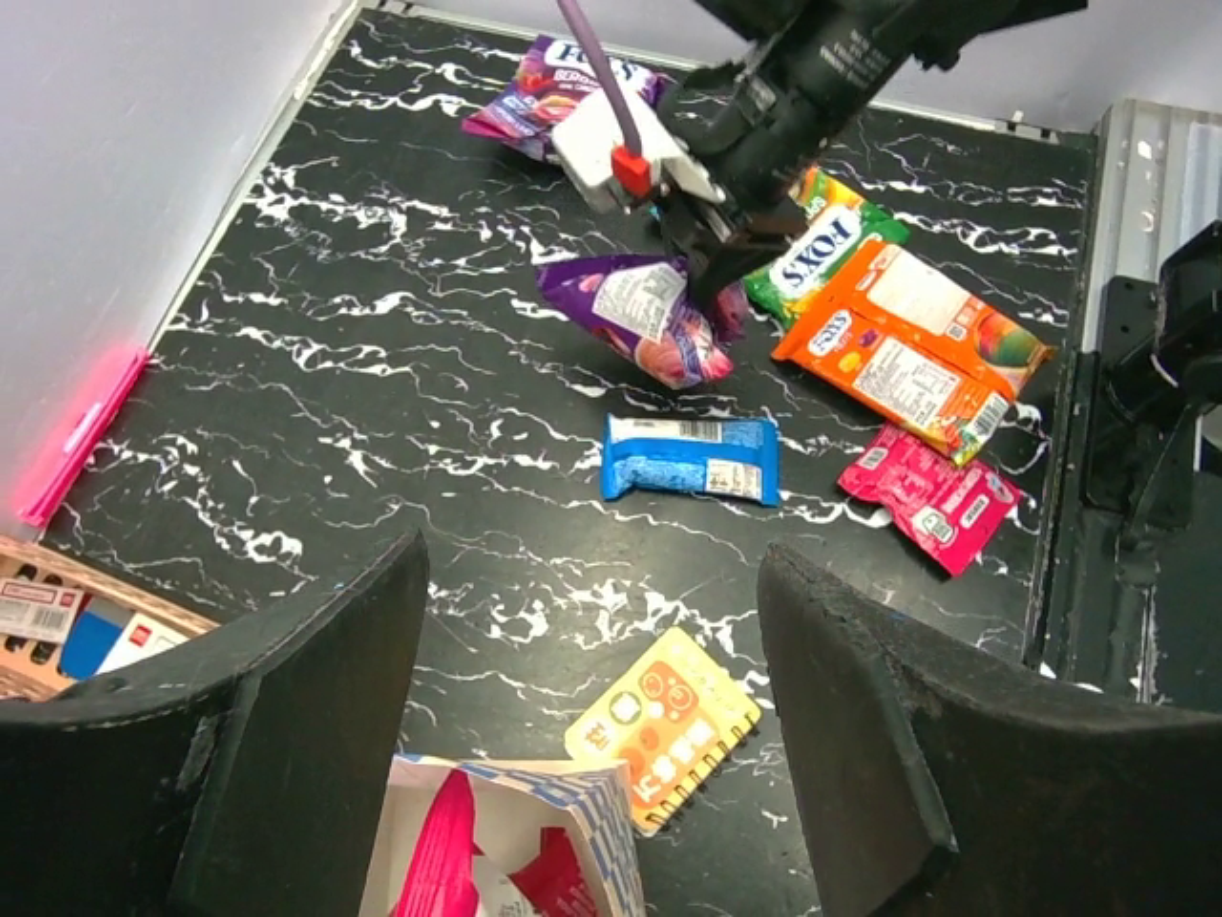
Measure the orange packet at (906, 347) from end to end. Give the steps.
Actual size ≈ 16.0 cm
Opposite edges: (821, 290), (1003, 413)
Size in pixels = √((1003 − 821)² + (413 − 290)²) = 220 px
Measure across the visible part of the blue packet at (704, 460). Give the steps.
Actual size ≈ 12.6 cm
Opposite edges: (604, 458), (778, 462)
Size in pixels = √((778 − 604)² + (462 − 458)²) = 174 px
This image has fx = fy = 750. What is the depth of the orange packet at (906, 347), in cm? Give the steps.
Depth = focal length × actual size / size in pixels = 750 × 16.0 / 220 = 54.5 cm
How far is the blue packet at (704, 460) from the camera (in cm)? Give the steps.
Depth = focal length × actual size / size in pixels = 750 × 12.6 / 174 = 54.3 cm
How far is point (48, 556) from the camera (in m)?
0.52
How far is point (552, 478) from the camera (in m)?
0.56
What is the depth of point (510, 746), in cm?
49.0
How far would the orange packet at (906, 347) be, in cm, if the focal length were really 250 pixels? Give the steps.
Depth = focal length × actual size / size in pixels = 250 × 16.0 / 220 = 18.2 cm
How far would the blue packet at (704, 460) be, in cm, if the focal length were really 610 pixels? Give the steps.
Depth = focal length × actual size / size in pixels = 610 × 12.6 / 174 = 44.2 cm
